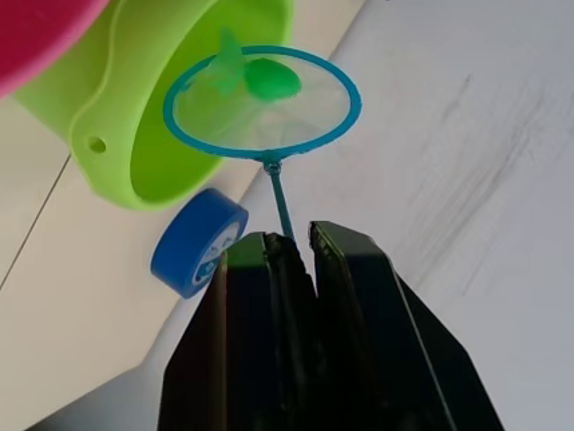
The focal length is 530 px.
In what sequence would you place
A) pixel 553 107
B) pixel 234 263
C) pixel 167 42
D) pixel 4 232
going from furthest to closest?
pixel 553 107
pixel 4 232
pixel 167 42
pixel 234 263

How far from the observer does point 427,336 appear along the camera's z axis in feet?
0.215

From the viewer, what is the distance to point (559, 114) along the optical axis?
63.6 cm

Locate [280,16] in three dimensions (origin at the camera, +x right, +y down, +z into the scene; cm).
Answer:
(-0.3, -8.7, 23.0)

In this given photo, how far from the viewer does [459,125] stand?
66.5 centimetres

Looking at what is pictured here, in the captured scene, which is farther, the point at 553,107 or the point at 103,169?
the point at 553,107

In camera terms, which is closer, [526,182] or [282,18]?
[282,18]

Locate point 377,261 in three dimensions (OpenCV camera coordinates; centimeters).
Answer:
(1.3, 0.7, 7.4)

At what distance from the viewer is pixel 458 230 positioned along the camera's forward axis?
0.673 metres

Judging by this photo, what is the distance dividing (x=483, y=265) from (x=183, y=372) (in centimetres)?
65.6

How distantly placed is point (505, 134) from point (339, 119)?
507 millimetres

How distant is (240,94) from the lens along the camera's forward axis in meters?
0.229

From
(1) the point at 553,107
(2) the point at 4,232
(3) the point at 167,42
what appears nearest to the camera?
(3) the point at 167,42

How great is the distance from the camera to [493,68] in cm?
65.2

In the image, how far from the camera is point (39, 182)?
0.300 metres

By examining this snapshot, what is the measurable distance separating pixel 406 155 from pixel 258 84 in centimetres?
47.9

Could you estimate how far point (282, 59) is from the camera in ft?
0.824

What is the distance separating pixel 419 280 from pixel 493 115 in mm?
222

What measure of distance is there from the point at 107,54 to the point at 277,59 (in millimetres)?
95

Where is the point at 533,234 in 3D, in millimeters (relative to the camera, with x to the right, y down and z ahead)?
(296, 24, 649)

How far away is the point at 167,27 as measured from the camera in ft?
0.562

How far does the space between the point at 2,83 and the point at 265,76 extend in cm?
13.5

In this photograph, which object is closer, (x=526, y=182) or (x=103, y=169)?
(x=103, y=169)
